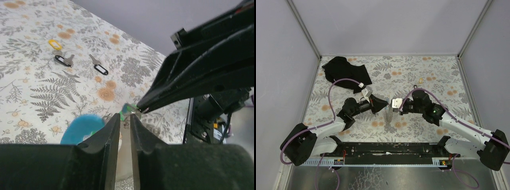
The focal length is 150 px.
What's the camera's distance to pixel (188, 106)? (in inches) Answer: 20in
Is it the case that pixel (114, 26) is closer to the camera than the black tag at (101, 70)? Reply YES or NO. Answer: NO
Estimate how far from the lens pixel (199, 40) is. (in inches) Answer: 6in
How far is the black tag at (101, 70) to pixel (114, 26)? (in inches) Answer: 12in
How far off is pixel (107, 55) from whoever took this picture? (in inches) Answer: 20in
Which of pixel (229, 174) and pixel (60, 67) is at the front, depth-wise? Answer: Pixel (229, 174)
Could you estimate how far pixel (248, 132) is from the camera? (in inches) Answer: 21in
